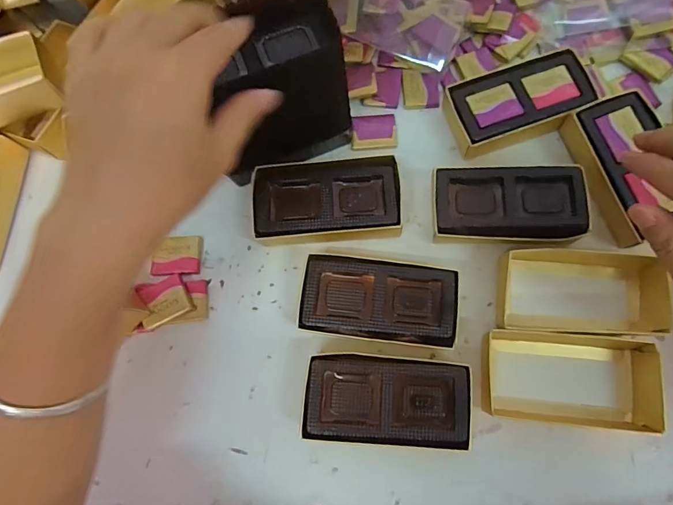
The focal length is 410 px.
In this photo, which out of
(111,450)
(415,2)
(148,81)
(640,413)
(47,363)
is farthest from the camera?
(415,2)

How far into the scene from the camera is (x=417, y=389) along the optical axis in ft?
0.94

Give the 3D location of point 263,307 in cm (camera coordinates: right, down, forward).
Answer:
(-5.8, 4.5, 34.0)

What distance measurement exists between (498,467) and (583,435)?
6.7 centimetres

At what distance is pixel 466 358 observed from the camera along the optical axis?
1.019ft

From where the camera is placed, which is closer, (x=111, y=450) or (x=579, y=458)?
(x=579, y=458)

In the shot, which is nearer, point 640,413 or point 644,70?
point 640,413

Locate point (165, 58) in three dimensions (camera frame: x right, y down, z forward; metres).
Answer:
(-0.075, -0.086, 0.190)

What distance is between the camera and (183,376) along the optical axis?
1.092 ft

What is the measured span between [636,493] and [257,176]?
0.36 m

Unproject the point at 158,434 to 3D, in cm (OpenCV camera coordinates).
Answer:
(-13.4, 13.9, 32.3)

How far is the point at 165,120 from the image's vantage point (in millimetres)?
189

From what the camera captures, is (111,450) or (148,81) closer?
(148,81)

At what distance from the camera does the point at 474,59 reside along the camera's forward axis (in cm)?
36.4

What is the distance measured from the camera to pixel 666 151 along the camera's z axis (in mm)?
202

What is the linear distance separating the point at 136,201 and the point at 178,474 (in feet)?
0.73

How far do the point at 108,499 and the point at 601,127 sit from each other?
0.46 meters

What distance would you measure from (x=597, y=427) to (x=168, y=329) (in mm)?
335

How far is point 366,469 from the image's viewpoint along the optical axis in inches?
11.81

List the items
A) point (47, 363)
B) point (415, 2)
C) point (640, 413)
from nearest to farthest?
1. point (47, 363)
2. point (640, 413)
3. point (415, 2)

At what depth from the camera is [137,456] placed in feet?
1.05

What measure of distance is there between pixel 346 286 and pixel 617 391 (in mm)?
218

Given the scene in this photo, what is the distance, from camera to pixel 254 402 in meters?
0.32
